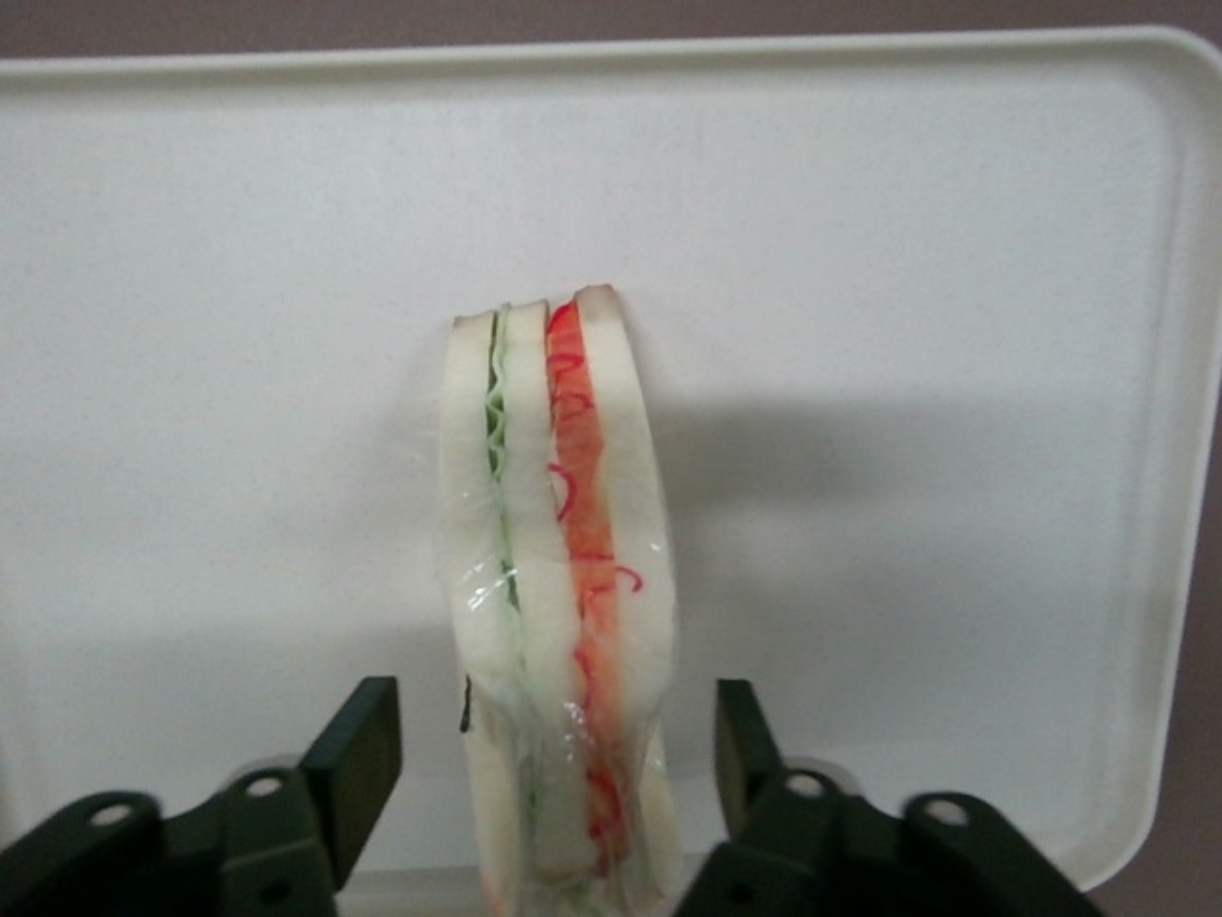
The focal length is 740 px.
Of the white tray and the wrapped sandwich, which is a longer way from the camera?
the white tray
